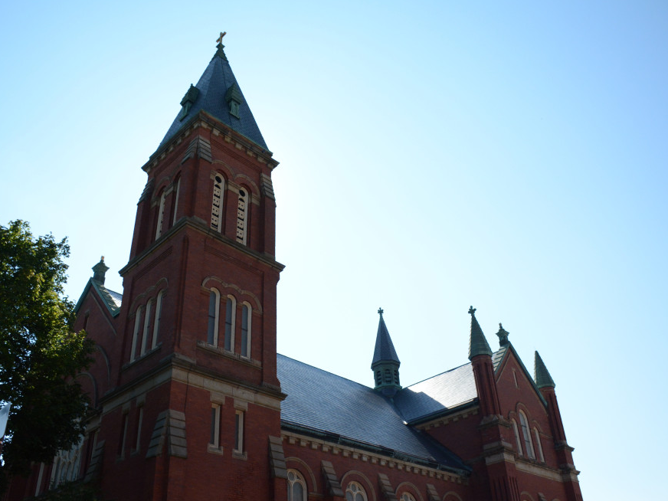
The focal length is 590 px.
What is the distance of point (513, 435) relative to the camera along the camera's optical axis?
3524 centimetres

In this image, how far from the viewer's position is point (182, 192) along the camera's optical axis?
84.8 ft

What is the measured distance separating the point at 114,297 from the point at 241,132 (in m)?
10.6

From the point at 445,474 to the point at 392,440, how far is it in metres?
3.39

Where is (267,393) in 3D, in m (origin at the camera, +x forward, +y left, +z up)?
(23.15, 2.60, -5.60)

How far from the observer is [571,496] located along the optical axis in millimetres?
36765

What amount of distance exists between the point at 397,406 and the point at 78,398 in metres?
23.8

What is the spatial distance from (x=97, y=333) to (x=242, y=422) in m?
9.91

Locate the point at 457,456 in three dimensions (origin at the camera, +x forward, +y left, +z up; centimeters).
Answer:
(3443, -718, -1200)

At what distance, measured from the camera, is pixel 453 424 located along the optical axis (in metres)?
35.7

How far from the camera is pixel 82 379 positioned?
87.6ft

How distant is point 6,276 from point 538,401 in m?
33.4

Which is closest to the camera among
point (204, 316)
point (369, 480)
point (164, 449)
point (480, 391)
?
point (164, 449)

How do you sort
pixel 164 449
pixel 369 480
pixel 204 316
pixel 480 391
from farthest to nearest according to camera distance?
pixel 480 391, pixel 369 480, pixel 204 316, pixel 164 449

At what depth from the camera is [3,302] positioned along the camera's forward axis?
2017 centimetres

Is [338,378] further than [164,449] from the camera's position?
Yes

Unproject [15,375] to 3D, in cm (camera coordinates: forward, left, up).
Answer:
(2018, 1094, -430)

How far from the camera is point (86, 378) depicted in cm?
2640

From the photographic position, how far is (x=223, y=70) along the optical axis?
34605 millimetres

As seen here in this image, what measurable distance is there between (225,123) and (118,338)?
11.2 meters

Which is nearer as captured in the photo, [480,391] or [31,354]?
[31,354]

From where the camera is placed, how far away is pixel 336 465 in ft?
85.8

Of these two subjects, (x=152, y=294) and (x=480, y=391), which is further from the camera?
(x=480, y=391)
